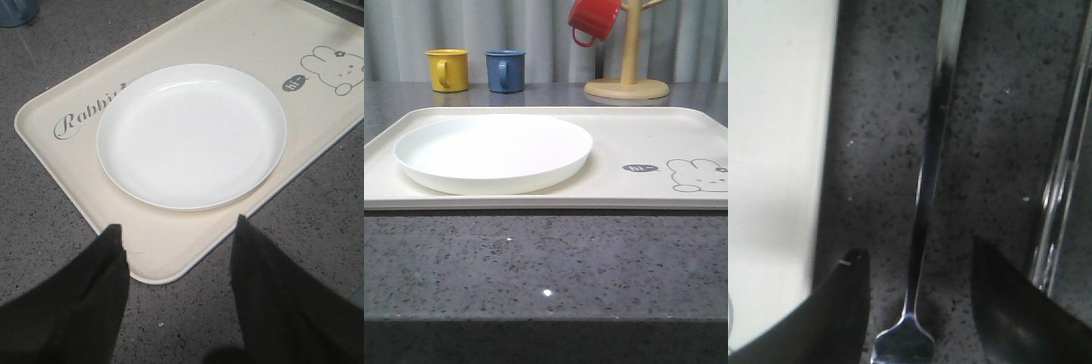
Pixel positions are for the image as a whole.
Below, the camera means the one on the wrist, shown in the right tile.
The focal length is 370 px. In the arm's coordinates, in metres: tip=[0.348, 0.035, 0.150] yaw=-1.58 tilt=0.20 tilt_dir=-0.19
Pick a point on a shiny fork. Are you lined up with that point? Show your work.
Shiny fork: pixel (929, 174)
Going straight down, the gripper lands at: (921, 239)
Error right in the picture ≈ 0.004 m
Error up in the picture ≈ 0.026 m
Picture right, in the arm's axes = (cos(yaw), sin(yaw)) = (cos(-1.58), sin(-1.58)) = (-0.009, -1.000)
Picture up, in the arm's axes = (-sin(yaw), cos(yaw)) = (1.000, -0.009)
Move = error right × picture right + error up × picture up = 0.004 × (-0.009, -1.000) + 0.026 × (1.000, -0.009) = (0.026, -0.004) m
New position = tip + move = (0.348, 0.035) + (0.026, -0.004) = (0.374, 0.031) m
Distance to move = √(0.026² + (-0.004)²) = 0.026 m
Lined up (within 0.02 m)? 0.026 ≥ 0.02, so no
